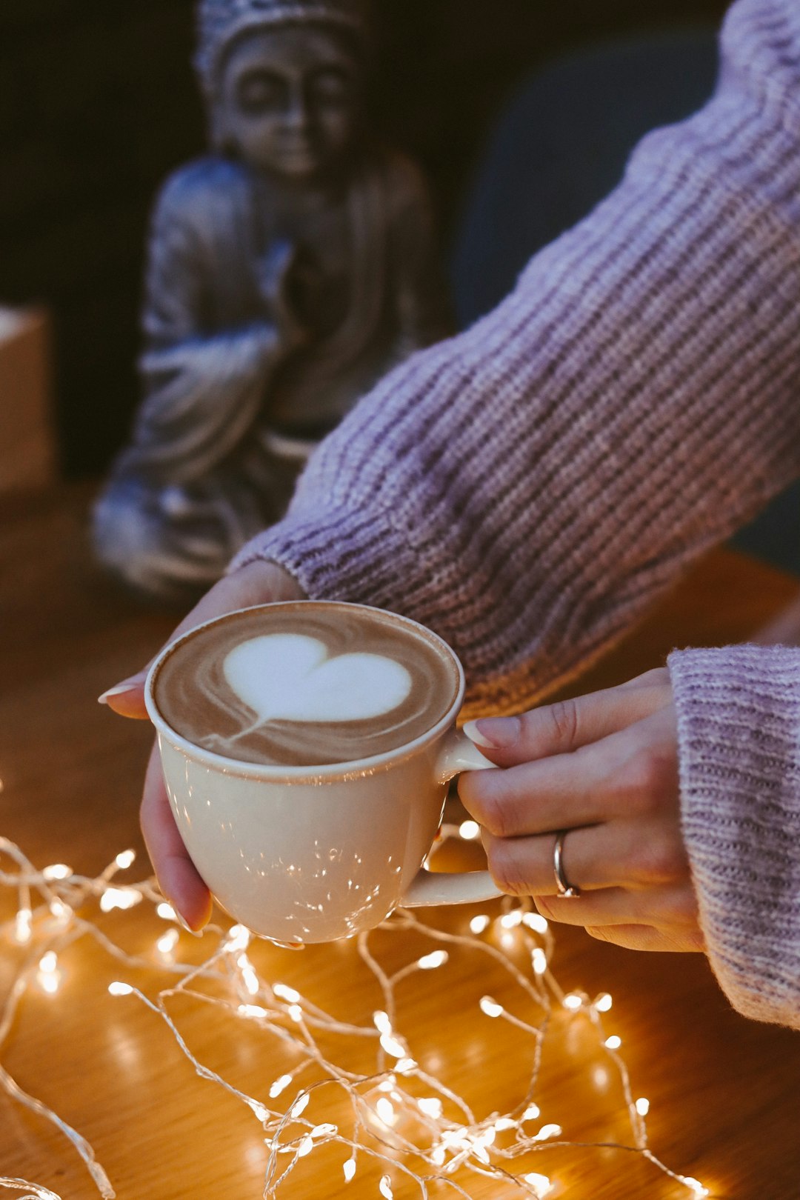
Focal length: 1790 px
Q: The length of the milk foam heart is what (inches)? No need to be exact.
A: About 2 inches
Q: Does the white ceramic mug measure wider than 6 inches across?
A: Nope
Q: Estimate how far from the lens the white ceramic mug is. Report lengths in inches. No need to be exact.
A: About 21 inches
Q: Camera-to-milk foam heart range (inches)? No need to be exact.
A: About 22 inches
